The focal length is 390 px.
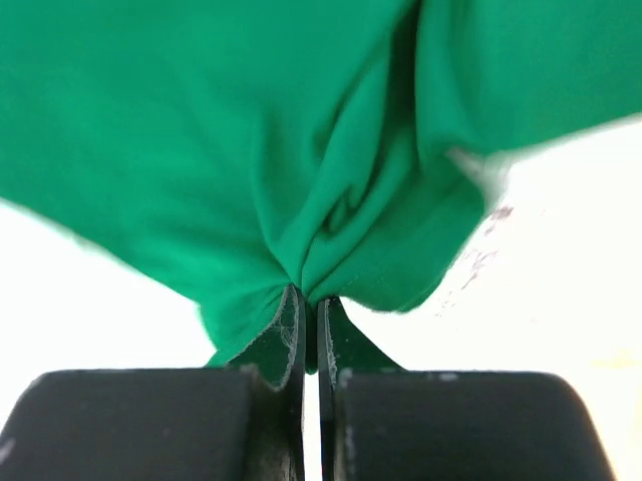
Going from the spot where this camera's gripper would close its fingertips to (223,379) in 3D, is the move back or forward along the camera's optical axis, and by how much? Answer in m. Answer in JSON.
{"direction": "back", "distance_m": 0.115}

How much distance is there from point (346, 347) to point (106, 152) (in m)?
0.205

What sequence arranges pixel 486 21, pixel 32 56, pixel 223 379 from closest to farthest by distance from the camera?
1. pixel 223 379
2. pixel 486 21
3. pixel 32 56

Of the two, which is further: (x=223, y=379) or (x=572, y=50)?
(x=572, y=50)

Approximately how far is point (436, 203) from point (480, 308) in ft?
0.215

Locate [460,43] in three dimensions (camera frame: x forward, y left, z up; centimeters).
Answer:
(18.1, -6.6, 9.2)

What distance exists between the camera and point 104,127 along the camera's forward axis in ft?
0.741

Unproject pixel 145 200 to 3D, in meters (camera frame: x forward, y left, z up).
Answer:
(0.223, 0.099, 0.023)

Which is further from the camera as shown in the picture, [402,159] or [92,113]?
[92,113]

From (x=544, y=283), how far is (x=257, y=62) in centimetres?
19.1

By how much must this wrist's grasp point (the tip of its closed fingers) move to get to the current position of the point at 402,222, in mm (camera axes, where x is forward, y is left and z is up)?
(43, -43, 30)

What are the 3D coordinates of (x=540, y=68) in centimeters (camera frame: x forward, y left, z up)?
(18.1, -10.3, 8.1)

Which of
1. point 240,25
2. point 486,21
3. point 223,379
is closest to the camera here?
point 223,379

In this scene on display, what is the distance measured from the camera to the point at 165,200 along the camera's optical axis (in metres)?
0.220

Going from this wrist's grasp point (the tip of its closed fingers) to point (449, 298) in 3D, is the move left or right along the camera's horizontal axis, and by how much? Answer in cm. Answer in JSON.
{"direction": "right", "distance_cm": 7.5}

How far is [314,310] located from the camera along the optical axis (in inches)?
4.64

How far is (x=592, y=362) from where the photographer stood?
8.21 inches

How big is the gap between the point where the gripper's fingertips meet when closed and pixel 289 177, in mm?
76

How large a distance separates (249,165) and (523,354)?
18.1 cm

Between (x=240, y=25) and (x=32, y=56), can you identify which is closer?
(x=240, y=25)

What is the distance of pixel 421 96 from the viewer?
0.608ft

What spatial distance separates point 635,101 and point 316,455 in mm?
214

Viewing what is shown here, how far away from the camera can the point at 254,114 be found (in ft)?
0.673

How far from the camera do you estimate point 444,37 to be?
0.180 metres

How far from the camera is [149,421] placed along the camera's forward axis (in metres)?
0.031

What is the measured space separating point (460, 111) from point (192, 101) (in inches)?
5.53

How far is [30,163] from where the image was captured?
0.775 feet
